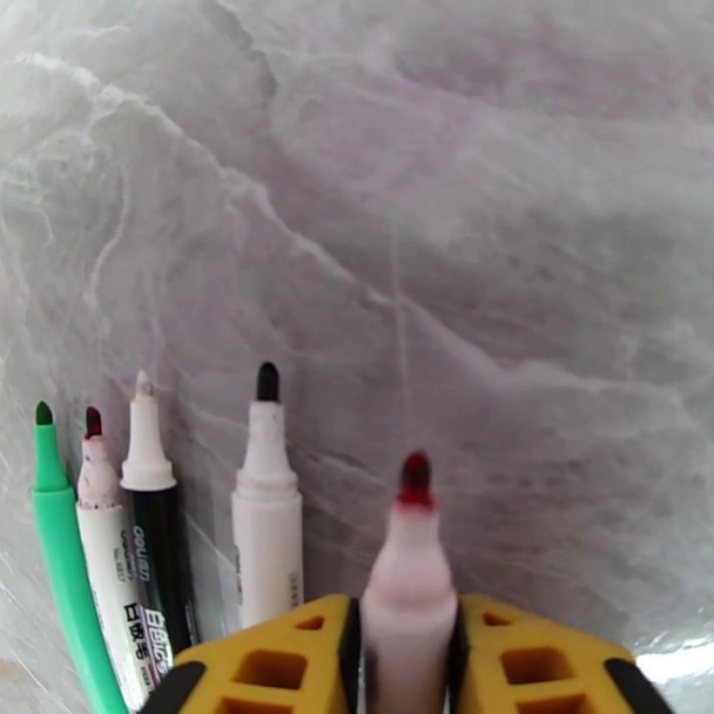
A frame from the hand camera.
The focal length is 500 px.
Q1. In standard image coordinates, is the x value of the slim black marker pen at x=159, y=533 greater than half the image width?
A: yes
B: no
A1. B

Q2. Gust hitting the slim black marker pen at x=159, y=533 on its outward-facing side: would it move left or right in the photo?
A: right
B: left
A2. A

